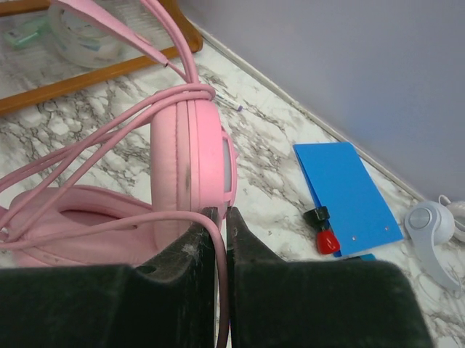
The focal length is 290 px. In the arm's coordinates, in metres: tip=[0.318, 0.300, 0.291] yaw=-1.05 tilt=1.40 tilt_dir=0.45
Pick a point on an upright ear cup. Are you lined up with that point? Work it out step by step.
Upright ear cup: at (192, 159)
Spot straight below the gripper: (156, 288)
Offset right in the picture ≈ -0.018 m (measured parallel to the ground, though from here the point appears right of the landing spot)
Offset up in the picture ≈ 0.031 m
Picture right, in the arm's axes = (cos(yaw), sin(yaw)) = (cos(-1.05), sin(-1.05)) = (0.498, -0.867)
Picture up, in the arm's axes = (-sin(yaw), cos(yaw)) = (0.867, 0.498)
Move = offset right × picture right + offset up × picture up = -0.018 × (0.498, -0.867) + 0.031 × (0.867, 0.498) = (0.018, 0.031) m
Target = tip + move = (0.318, 0.300) + (0.018, 0.031) = (0.336, 0.331) m
Length of the move = √(0.018² + 0.031²) = 0.036 m
Lined up (within 0.02 m)? 0.036 ≥ 0.02, so no
